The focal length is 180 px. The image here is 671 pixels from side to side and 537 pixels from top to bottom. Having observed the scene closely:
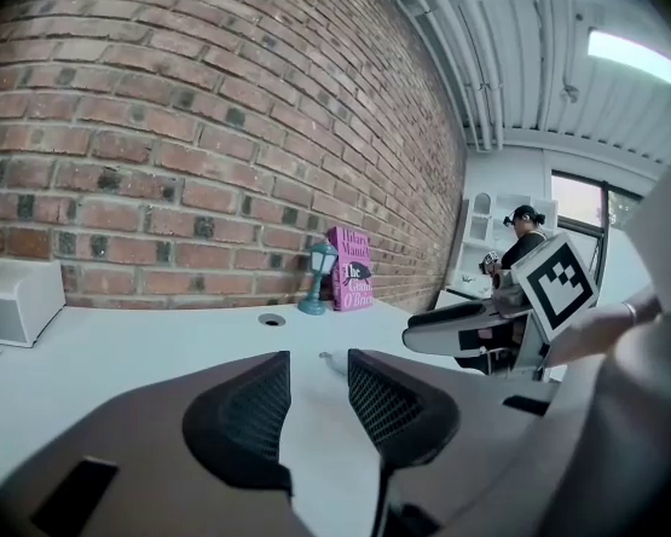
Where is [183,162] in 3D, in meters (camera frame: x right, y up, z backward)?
(-0.268, 0.190, -0.233)

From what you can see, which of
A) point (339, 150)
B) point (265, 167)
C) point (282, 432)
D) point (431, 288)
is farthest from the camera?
point (431, 288)

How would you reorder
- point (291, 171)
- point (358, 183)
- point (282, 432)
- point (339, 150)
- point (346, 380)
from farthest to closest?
point (358, 183), point (339, 150), point (291, 171), point (346, 380), point (282, 432)

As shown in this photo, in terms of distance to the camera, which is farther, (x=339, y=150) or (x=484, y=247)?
(x=484, y=247)

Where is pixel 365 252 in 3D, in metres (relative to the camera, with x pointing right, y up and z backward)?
(0.102, 0.055, -0.610)

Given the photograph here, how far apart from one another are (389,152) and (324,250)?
562 millimetres

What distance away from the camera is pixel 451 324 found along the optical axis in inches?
6.27

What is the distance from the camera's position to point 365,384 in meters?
0.084

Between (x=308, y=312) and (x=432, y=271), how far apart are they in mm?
1522

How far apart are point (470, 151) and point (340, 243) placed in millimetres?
2869

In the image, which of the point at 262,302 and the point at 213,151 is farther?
the point at 262,302

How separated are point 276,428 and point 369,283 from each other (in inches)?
21.30

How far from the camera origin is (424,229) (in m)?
1.170

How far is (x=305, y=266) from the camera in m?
0.508

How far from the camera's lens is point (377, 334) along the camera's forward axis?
0.423 metres

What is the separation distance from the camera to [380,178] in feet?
2.161

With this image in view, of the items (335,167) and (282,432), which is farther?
(335,167)

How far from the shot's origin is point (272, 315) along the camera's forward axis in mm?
389

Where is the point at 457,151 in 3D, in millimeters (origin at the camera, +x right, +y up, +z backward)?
(1310, 1218, -1550)

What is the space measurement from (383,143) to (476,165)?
94.19 inches

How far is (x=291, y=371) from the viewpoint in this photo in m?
0.237

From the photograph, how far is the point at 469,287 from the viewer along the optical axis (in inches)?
76.82

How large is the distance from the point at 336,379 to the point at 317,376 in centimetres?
2.9
